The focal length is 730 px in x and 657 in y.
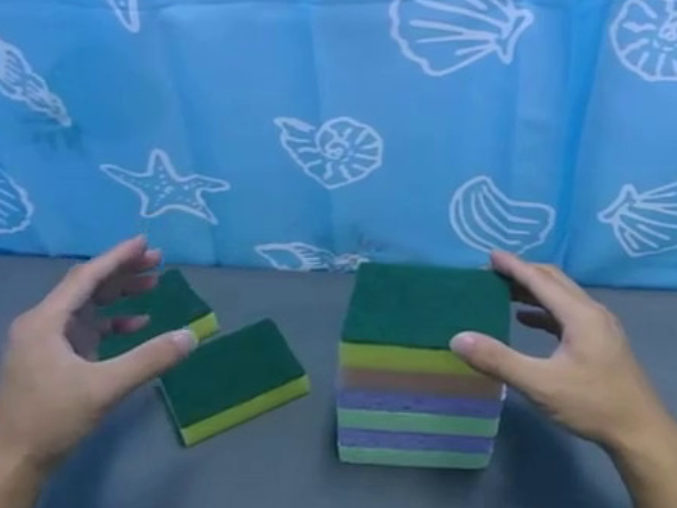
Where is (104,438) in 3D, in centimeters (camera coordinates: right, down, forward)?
(-17.0, 15.0, 56.8)

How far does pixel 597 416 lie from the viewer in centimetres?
37.5

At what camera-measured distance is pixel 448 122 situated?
556 millimetres

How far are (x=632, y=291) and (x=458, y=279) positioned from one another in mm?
283

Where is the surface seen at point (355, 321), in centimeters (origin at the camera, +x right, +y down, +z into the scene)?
(1.1, 4.4, 43.2)

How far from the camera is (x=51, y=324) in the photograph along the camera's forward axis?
1.307 feet

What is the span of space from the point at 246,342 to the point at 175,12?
0.279m

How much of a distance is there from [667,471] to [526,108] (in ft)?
0.965

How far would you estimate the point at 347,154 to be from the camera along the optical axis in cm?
59.0

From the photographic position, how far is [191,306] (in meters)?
0.619

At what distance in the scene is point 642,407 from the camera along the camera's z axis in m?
0.375

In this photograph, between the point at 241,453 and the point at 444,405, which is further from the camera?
the point at 241,453

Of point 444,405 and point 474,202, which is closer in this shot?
point 444,405

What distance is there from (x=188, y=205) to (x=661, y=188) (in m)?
0.399

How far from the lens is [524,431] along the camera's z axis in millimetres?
523

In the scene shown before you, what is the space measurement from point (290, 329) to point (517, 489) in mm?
225

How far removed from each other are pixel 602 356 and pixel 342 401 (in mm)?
178

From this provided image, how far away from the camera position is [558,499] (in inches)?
19.92

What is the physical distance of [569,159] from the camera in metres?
0.558

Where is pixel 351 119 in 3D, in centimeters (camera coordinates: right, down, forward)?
(1.0, -11.8, 56.9)
